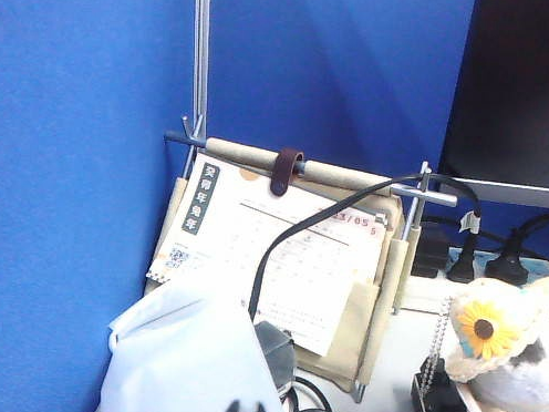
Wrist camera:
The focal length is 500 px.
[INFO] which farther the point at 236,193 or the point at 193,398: point at 236,193
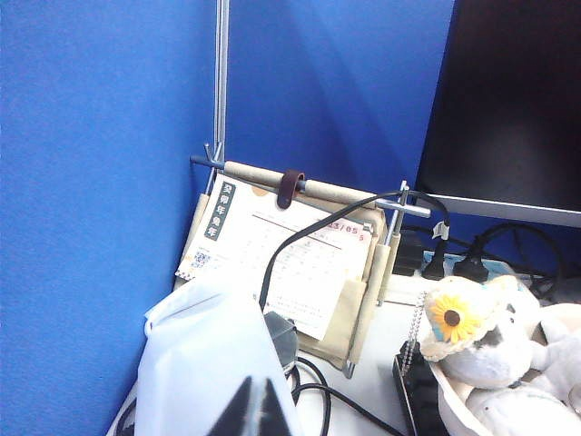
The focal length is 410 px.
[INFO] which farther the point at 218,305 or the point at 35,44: point at 218,305
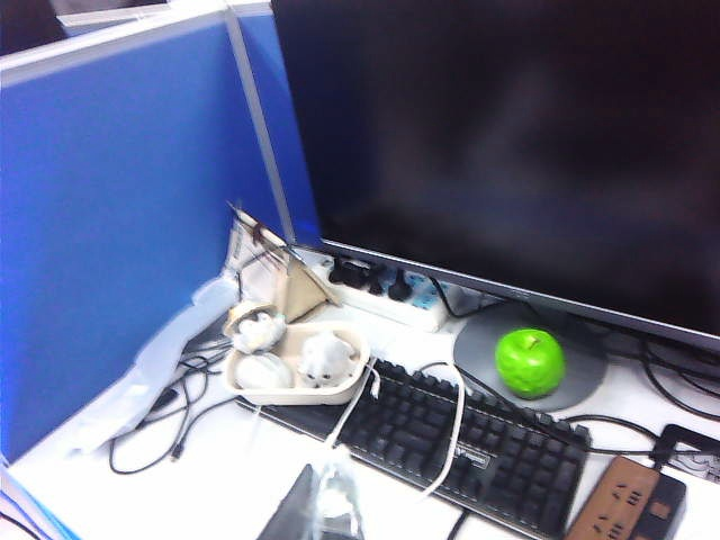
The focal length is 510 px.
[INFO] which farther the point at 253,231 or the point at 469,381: point at 253,231
